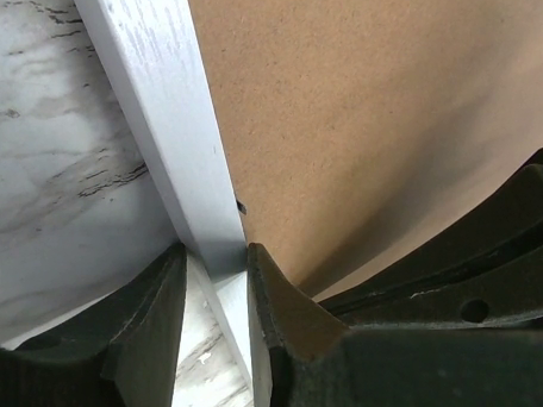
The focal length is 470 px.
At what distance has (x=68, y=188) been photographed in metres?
0.103

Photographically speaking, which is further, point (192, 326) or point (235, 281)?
point (192, 326)

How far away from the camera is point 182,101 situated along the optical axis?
0.310 ft

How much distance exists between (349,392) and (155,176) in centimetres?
8.9

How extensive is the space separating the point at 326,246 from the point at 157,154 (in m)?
0.123

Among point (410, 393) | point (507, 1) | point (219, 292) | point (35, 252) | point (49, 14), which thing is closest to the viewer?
point (410, 393)

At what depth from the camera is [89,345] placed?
0.069 m

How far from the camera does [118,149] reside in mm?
106

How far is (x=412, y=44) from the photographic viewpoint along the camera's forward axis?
0.506 ft

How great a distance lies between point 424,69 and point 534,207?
0.199 feet

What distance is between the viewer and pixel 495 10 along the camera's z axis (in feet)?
0.584

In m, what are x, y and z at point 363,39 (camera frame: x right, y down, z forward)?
(0.026, -0.047, 0.135)

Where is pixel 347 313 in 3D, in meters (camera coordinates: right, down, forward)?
(0.030, 0.045, 0.193)

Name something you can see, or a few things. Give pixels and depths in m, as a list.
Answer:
- board [384,60]: 0.149 m

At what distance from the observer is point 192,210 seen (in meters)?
0.120

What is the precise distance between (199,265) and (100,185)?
4.8 centimetres

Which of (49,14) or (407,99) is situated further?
(407,99)

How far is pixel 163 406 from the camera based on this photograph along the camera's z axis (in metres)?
0.115
